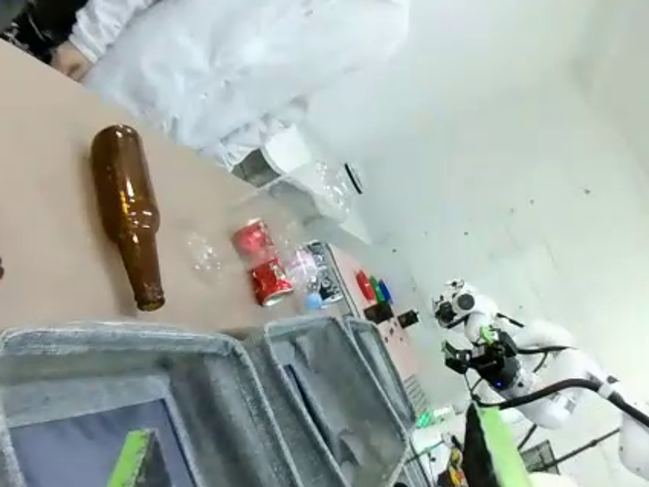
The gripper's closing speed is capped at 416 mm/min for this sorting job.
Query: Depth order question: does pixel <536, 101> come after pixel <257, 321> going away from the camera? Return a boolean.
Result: true
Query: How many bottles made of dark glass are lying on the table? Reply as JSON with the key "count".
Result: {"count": 1}
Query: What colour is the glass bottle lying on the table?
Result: The glass bottle is brown.
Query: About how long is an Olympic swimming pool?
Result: 50 metres
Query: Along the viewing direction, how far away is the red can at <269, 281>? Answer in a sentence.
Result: Measured from the camera, the red can at <269, 281> is 2.6 feet away.
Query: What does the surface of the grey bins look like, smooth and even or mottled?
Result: Mottled grey
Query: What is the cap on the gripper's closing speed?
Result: The gripper's closing speed is capped at 416 mm/min.
